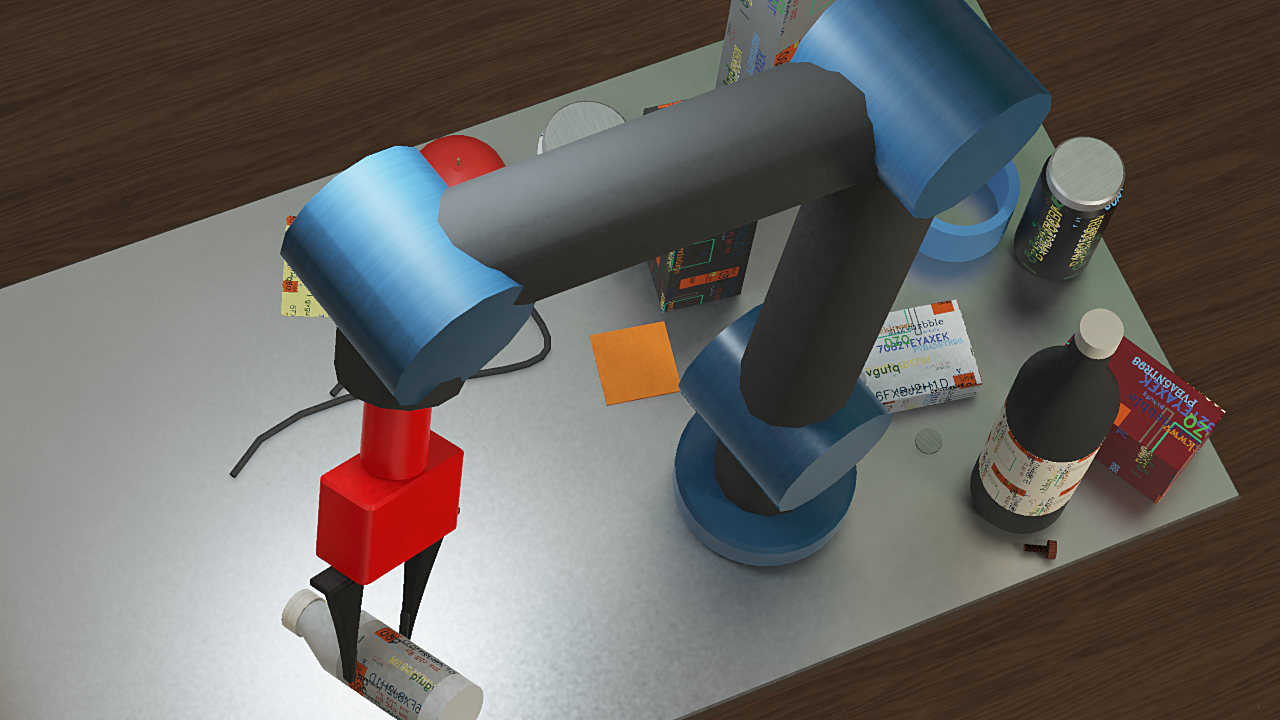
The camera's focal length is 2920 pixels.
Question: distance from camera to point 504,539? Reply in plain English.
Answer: Roughly 2.20 m from the viewpoint.

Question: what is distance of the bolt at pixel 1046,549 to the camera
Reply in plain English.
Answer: About 2.21 m from the camera.

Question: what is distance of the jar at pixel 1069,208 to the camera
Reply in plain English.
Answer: Depth: 2.20 m.

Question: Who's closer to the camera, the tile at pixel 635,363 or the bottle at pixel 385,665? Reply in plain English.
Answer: It looks like the bottle is nearer.

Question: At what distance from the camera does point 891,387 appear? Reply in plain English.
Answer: That's 2.24 m.

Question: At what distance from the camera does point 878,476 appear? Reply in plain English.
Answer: Roughly 2.24 m.

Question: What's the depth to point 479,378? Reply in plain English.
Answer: Depth: 2.25 m.

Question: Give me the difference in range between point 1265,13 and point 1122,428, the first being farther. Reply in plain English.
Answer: Something like 0.95 m.

